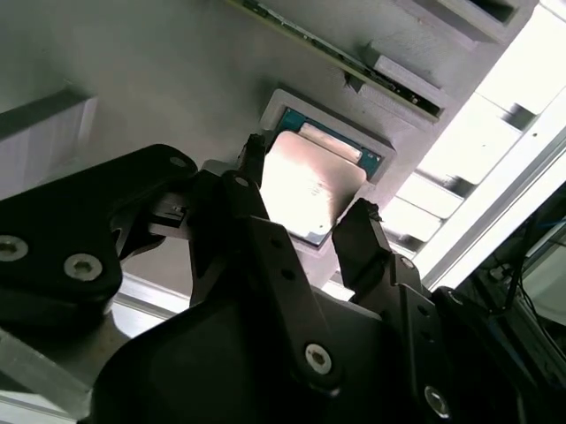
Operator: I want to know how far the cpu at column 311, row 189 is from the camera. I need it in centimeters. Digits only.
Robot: 15.4
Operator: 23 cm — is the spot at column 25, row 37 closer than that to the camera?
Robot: yes
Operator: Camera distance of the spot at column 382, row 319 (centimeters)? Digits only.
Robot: 9.3
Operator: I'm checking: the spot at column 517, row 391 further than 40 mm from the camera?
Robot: yes
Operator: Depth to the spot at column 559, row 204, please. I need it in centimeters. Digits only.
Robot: 102.1
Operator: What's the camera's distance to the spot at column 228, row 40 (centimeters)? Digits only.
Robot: 13.8
